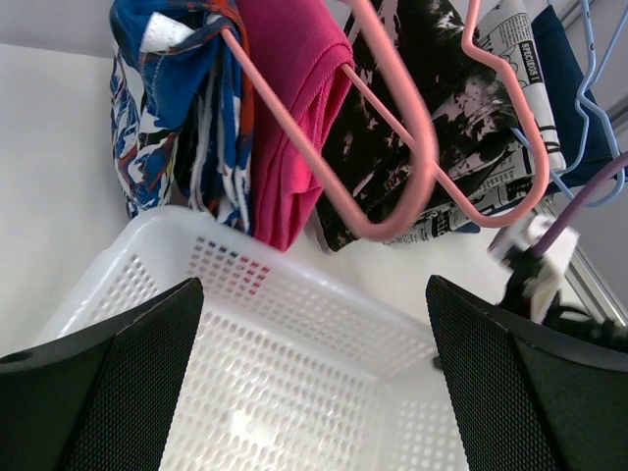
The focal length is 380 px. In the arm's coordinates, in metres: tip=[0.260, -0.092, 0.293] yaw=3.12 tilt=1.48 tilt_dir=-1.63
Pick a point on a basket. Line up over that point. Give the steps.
Basket: at (294, 392)
Spot straight below the gripper: (207, 409)
Error right in the image ≈ 0.090 m
Error up in the image ≈ 0.024 m
Image right, in the arm's axes = (cos(yaw), sin(yaw)) = (cos(3.12), sin(3.12)) = (-1.000, 0.022)
Image up, in the arm's axes = (-sin(yaw), cos(yaw)) = (-0.022, -1.000)
Move = error right * image right + error up * image up = 0.090 * (-1.000, 0.022) + 0.024 * (-0.022, -1.000) = (-0.091, -0.022) m
Target = tip + move = (0.260, -0.092) + (-0.091, -0.022) = (0.169, -0.114) m
Distance to move = sqrt((-0.091)^2 + (-0.022)^2) = 0.094 m
Lined up already (within 0.02 m)? 0.094 >= 0.02, so no
